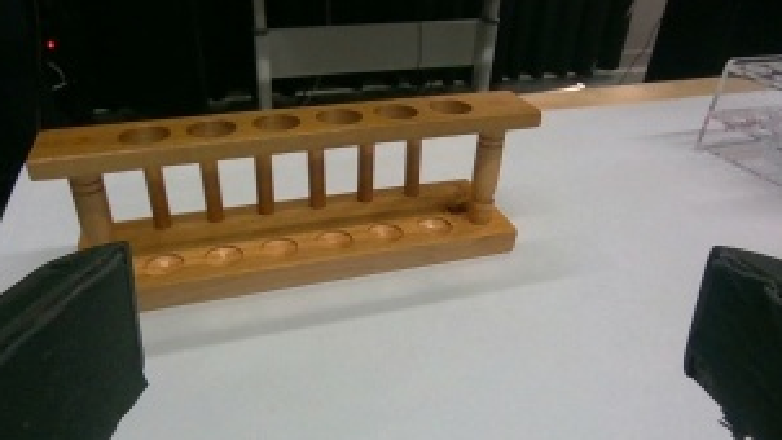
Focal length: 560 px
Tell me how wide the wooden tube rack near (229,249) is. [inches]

Roughly 3.5 in.

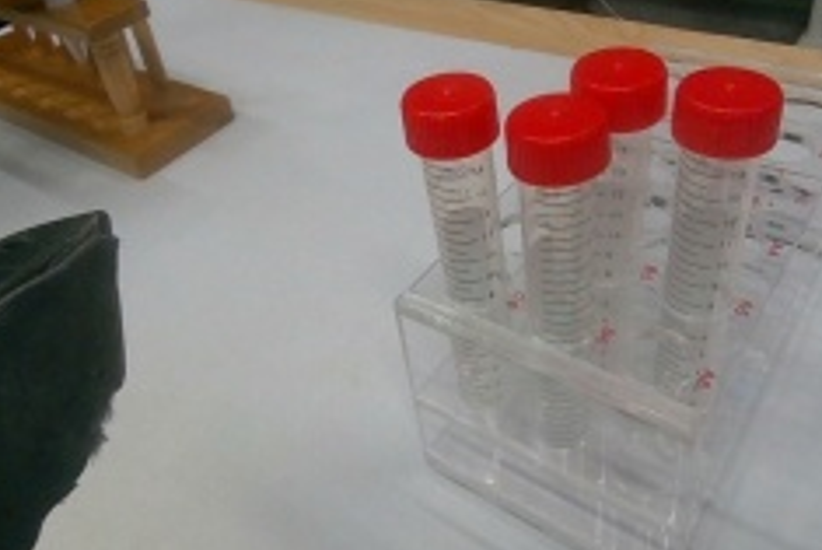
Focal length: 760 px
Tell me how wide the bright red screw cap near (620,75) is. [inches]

Roughly 0.7 in.

